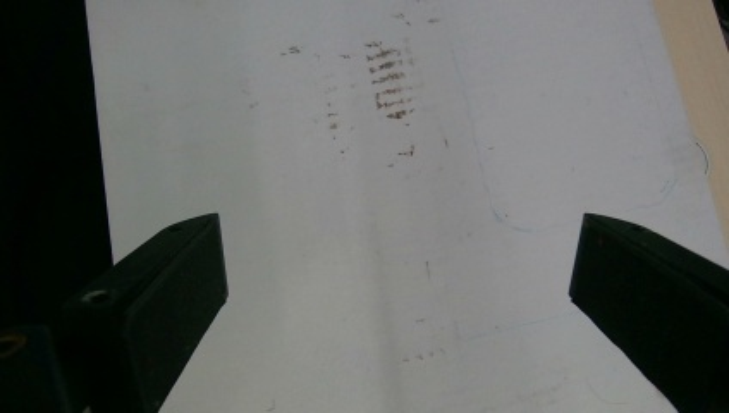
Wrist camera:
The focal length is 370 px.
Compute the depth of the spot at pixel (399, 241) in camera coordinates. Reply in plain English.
From where the picture was taken, the spot at pixel (399, 241) is about 11.7 in away.
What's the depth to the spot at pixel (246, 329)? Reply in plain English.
The z-distance from the camera to the spot at pixel (246, 329) is 11.0 in.
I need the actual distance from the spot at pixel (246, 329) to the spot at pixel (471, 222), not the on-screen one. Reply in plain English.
Measured point to point, the spot at pixel (246, 329) and the spot at pixel (471, 222) are 7.7 in apart.
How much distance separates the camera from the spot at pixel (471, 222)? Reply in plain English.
The spot at pixel (471, 222) sits 12.0 in from the camera.
